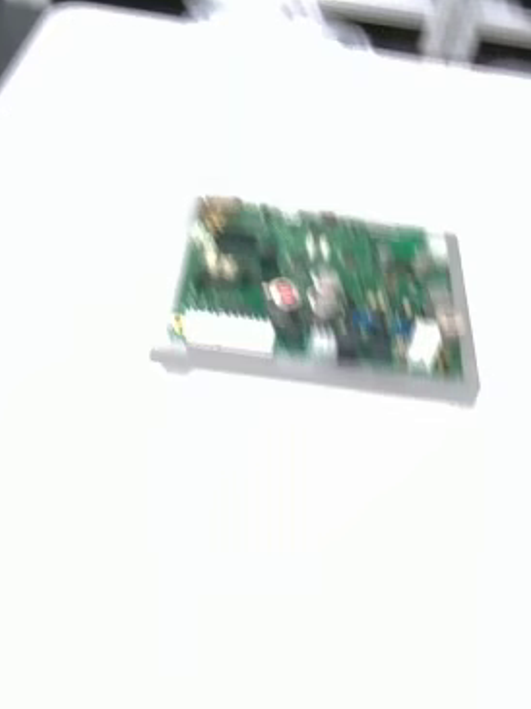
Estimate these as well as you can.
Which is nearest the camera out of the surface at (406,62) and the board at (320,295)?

the board at (320,295)

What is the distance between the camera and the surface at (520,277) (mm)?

around 780mm

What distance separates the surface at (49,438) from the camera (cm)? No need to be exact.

around 57cm

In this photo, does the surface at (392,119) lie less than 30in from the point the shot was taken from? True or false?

false

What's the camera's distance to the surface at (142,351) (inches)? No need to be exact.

around 25in

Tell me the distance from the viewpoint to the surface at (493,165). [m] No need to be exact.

around 0.93m

